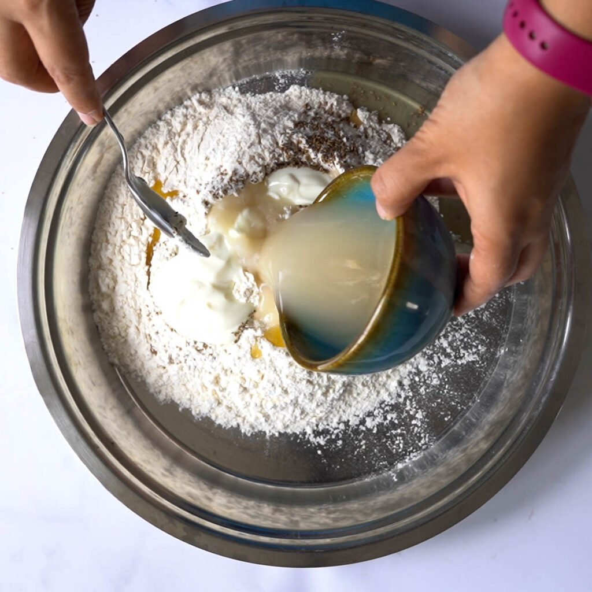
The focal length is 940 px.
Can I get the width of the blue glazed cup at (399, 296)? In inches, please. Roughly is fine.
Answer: 3
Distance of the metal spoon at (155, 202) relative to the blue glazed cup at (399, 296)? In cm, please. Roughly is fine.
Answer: 14
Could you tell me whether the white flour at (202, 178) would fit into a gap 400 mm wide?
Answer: Yes
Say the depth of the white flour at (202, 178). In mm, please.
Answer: 478
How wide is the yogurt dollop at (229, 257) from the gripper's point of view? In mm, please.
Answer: 53
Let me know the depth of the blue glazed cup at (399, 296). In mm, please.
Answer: 382
